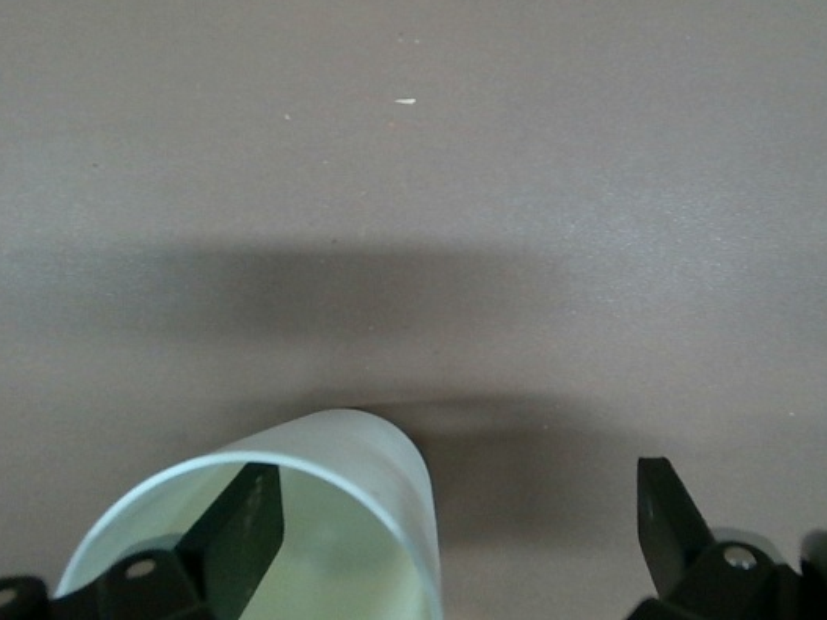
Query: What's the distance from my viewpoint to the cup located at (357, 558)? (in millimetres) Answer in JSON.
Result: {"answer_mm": 192}
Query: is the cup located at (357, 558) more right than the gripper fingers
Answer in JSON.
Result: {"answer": false}
